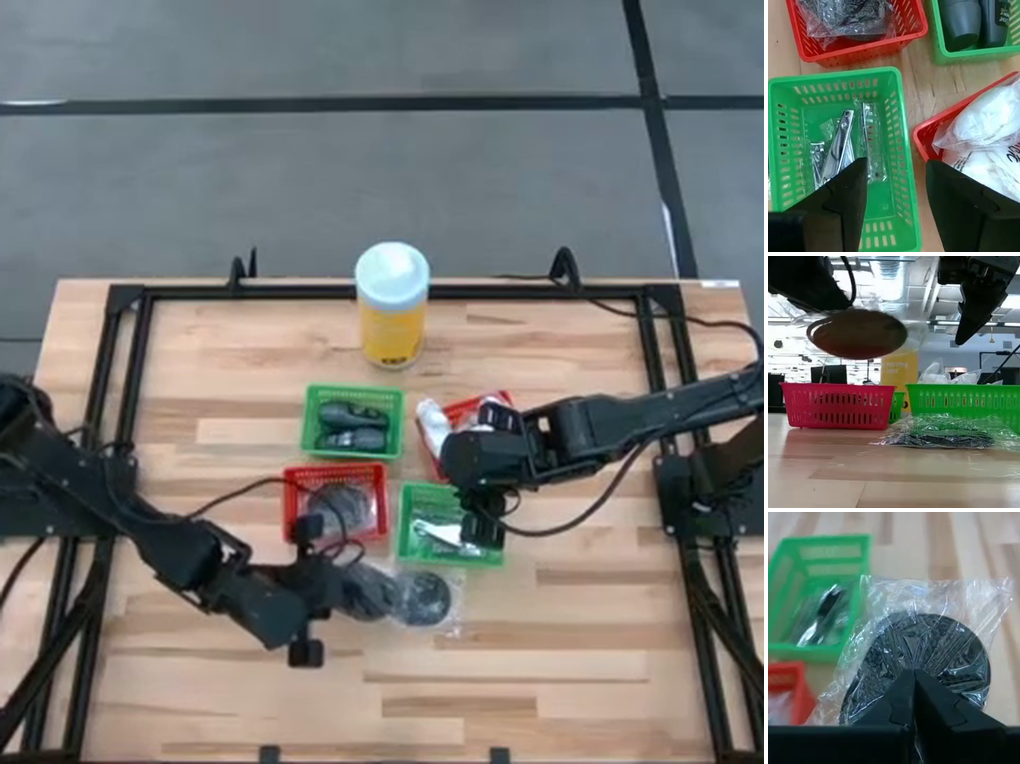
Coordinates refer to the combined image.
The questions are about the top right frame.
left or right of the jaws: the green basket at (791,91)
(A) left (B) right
(A) left
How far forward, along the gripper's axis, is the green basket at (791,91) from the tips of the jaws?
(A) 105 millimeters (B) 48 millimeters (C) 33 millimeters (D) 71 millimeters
(A) 105 millimeters
